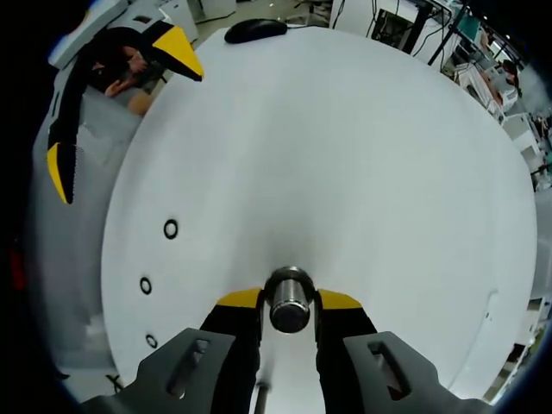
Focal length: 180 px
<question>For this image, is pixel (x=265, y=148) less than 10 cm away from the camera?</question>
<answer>no</answer>
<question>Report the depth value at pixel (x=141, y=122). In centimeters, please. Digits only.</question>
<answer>18.1</answer>
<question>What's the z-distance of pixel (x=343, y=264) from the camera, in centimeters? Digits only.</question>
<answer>13.8</answer>
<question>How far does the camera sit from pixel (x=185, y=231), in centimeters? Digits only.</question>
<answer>14.8</answer>
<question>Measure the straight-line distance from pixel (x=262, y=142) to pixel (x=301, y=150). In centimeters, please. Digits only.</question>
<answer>3.7</answer>
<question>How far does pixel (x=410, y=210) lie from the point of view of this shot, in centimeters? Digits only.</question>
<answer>14.3</answer>
